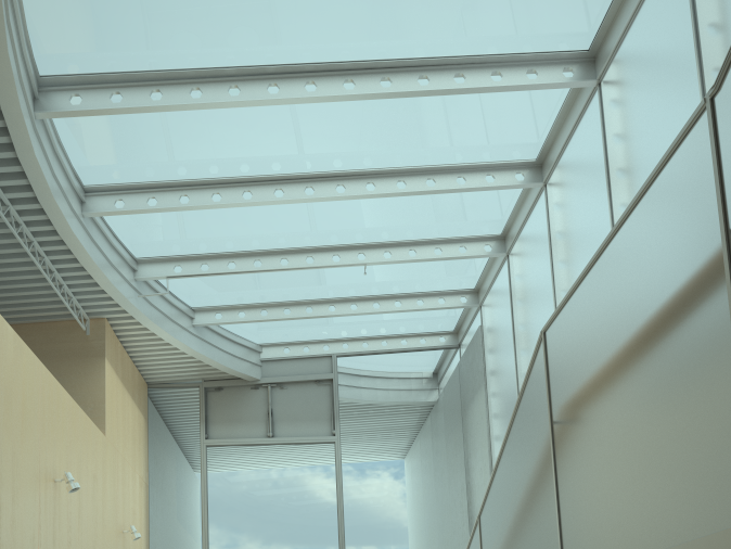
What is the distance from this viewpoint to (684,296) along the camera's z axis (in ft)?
7.78

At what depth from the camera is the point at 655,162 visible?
268 inches

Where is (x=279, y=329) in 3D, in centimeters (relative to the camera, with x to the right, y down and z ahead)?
(-125, 80, 1360)

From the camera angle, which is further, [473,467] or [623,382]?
[473,467]

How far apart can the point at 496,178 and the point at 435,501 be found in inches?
222

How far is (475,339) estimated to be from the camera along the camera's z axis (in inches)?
512

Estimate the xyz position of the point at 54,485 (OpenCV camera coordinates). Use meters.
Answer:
(-2.79, 1.85, 8.14)

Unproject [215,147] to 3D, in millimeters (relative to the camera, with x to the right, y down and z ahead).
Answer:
(-1337, -1080, 8858)

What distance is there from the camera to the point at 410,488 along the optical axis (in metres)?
13.5

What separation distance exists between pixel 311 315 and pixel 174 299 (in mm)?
1824

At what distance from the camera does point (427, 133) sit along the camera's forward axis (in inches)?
356

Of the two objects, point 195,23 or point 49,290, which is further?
point 49,290

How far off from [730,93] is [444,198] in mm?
8073

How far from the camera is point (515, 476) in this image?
409cm

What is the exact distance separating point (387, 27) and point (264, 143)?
6.00 feet

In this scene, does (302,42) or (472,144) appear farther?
(472,144)

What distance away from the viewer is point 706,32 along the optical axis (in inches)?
241

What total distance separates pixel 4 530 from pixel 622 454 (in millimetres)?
5364

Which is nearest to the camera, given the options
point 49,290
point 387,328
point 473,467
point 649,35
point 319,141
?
point 649,35

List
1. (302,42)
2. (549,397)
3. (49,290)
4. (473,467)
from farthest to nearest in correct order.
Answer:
(473,467)
(49,290)
(302,42)
(549,397)

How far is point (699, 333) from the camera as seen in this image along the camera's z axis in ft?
7.45

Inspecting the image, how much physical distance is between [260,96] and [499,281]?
4.80 meters

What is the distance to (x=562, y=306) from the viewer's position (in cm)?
344
